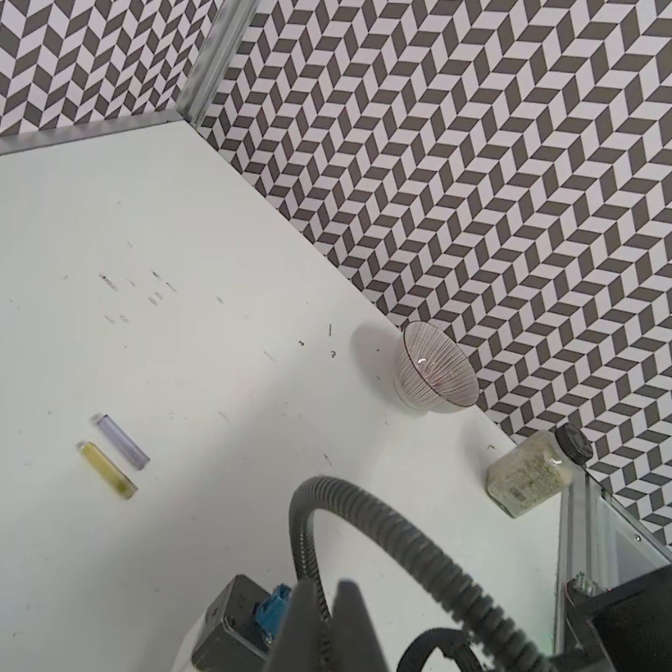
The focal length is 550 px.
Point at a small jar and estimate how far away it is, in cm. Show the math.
Location: (529, 484)
Opposite edges: (495, 500), (583, 435)
Size in the image = sqrt((583 - 495)^2 + (500 - 435)^2) = 109 px
Physical size ≈ 11.7 cm
Depth = focal length * physical size / size in the image = 550 * 11.7 / 109 = 59.0 cm
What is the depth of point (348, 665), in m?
0.067
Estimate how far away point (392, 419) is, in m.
0.624
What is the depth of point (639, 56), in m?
0.585
